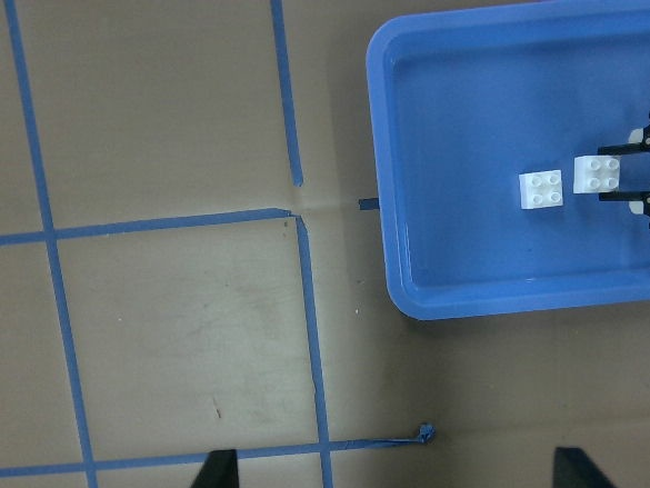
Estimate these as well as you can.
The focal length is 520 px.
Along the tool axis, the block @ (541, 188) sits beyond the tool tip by thirty-two centimetres.
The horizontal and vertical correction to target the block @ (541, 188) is fifteen centimetres to the right and nine centimetres up.
